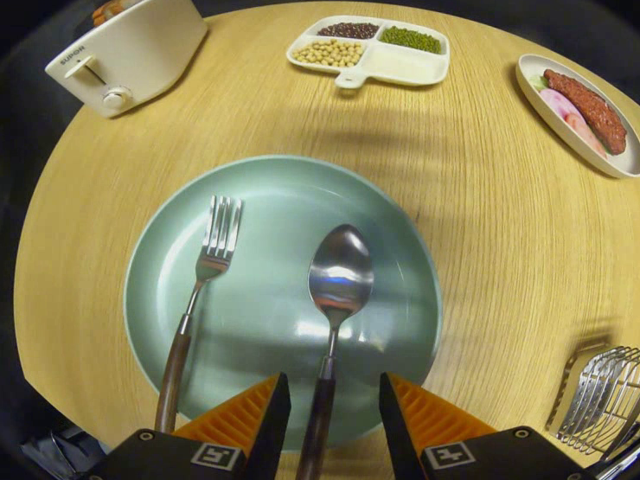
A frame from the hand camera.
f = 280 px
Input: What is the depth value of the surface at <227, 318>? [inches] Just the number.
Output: 7
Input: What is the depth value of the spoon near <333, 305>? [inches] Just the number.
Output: 7
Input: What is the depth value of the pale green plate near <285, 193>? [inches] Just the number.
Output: 8
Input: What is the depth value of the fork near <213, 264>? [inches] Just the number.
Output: 7
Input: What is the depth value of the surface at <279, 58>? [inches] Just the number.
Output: 10
